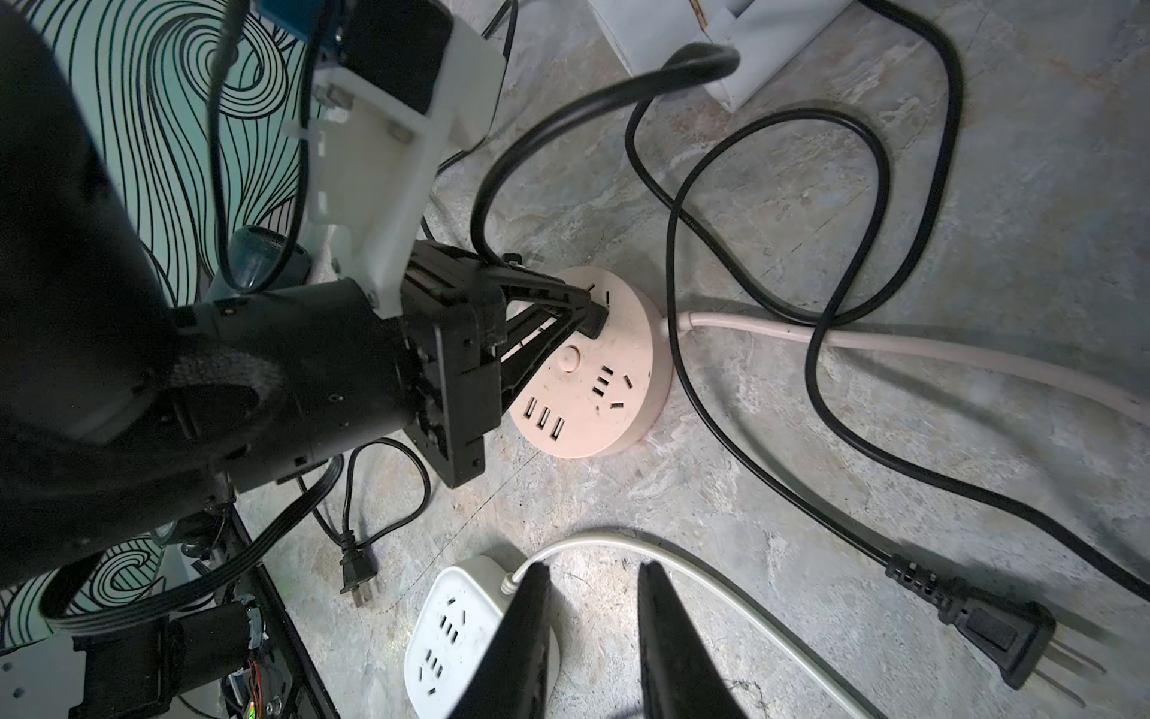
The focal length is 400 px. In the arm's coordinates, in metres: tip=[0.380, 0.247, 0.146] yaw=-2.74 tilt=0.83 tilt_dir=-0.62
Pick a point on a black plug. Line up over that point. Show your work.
Black plug: pixel (1008, 627)
Going straight down, the gripper lands at: (716, 513)
Error right in the picture ~ 0.104 m
Error up in the picture ~ -0.028 m
Picture right, in the arm's axes = (cos(yaw), sin(yaw)) = (cos(-2.74), sin(-2.74)) = (-0.920, -0.391)
Picture up, in the arm's axes = (-sin(yaw), cos(yaw)) = (0.391, -0.920)
Move = error right * picture right + error up * picture up = 0.104 * (-0.920, -0.391) + (-0.028) * (0.391, -0.920) = (-0.107, -0.015) m
New position = tip + move = (0.380, 0.247) + (-0.107, -0.015) = (0.273, 0.232) m
Length of the move = sqrt((-0.107)**2 + (-0.015)**2) = 0.108 m
Already lined up (within 0.02 m)? 0.108 >= 0.02, so no
